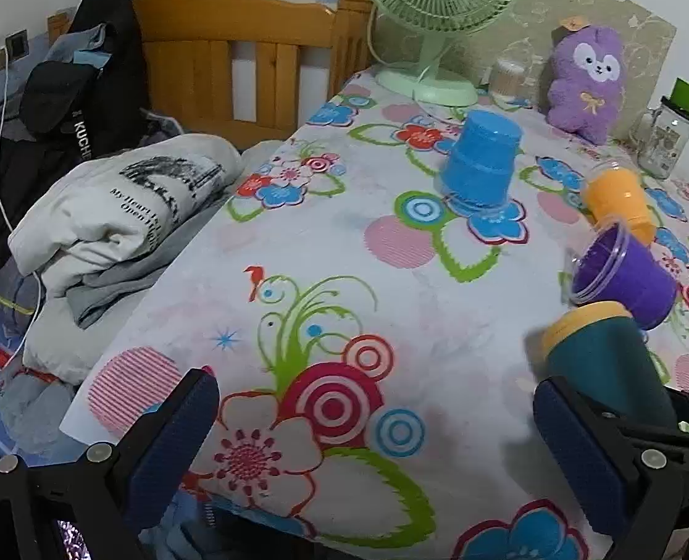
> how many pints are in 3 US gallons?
There are 24 US pints in 3 US gallons.
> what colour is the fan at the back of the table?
The fan is pale green.
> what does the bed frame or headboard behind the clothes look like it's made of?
It looks like it's made of wood.
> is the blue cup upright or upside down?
Upside down
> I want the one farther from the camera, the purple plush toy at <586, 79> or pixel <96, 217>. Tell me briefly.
Farther: the purple plush toy at <586, 79>
